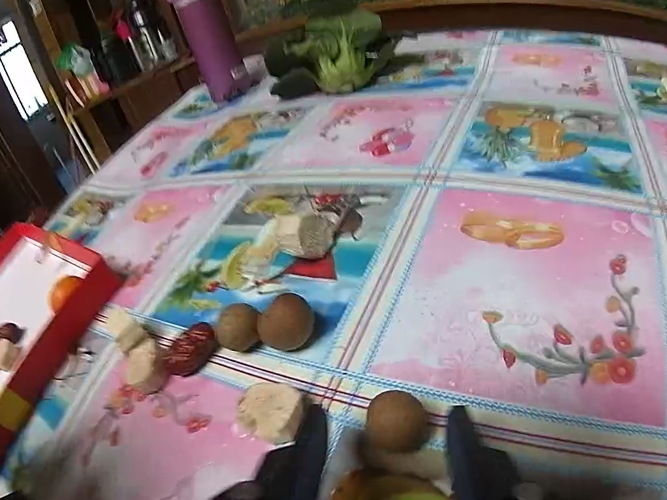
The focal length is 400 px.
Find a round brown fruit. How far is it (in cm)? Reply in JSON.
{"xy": [287, 321], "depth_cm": 15.9}
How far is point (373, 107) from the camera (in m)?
0.329
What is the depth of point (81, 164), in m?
1.606
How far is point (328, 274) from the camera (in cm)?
19.9
